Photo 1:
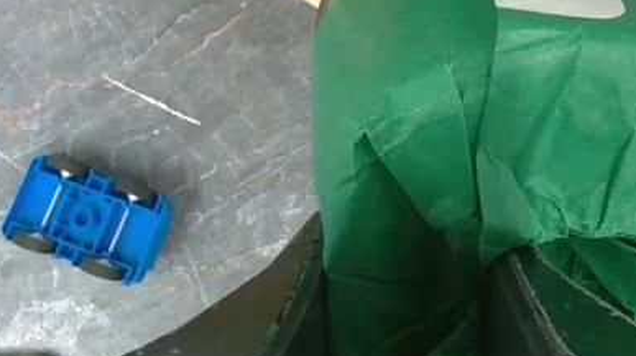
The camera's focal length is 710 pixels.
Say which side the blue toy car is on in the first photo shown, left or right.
left
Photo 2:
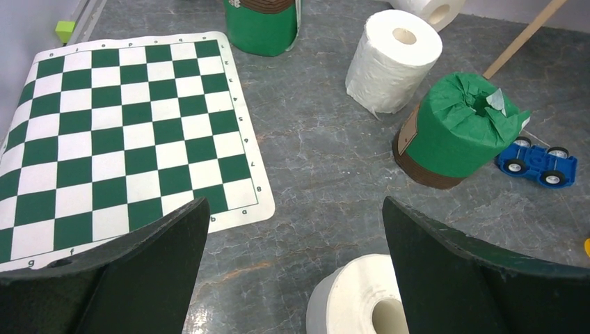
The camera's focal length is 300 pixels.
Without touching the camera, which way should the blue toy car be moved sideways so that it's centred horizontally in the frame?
left
